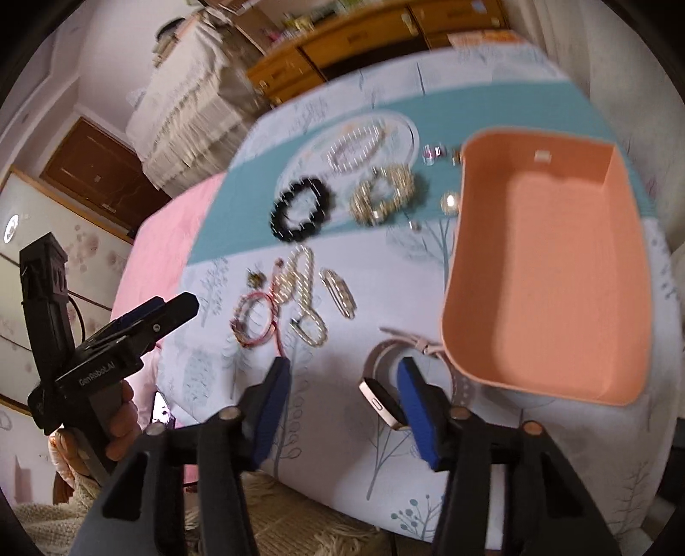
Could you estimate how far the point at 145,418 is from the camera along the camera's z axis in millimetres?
490

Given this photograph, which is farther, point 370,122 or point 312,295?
point 370,122

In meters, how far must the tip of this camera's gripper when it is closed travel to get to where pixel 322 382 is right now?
0.085

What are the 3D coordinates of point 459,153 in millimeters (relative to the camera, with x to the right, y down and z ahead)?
(111, -135, 207)

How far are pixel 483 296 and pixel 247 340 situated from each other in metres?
0.230

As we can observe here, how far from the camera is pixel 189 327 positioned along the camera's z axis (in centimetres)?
34.8

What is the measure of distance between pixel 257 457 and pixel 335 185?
0.276 m

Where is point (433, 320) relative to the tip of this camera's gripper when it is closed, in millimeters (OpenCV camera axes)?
(62, -18, 47)

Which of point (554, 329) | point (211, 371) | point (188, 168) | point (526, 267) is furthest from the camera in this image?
point (188, 168)

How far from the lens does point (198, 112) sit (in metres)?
1.038

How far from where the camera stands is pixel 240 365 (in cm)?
26.1

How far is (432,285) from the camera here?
185mm

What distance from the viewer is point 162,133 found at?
128.2 cm

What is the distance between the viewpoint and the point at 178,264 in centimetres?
77.4

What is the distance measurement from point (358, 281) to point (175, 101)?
5.903 ft

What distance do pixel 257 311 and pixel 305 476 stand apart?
0.176 meters

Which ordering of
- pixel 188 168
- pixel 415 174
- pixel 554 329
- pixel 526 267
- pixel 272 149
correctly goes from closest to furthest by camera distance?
pixel 554 329, pixel 526 267, pixel 415 174, pixel 272 149, pixel 188 168

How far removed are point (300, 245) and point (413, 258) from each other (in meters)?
0.127

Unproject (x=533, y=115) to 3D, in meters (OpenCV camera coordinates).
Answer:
(0.205, -0.194, 0.176)

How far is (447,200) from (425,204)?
0.070 ft

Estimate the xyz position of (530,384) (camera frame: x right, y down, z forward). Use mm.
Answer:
(116, 56, 125)

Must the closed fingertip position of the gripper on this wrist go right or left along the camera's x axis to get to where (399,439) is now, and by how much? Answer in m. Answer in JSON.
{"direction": "right", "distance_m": 0.037}

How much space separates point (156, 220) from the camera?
124.4 cm

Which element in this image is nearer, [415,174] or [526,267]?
[526,267]

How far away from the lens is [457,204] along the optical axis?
0.622 ft

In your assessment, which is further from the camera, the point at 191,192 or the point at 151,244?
the point at 151,244

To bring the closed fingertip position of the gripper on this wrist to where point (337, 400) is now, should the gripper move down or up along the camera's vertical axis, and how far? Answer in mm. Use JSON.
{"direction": "down", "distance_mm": 46}
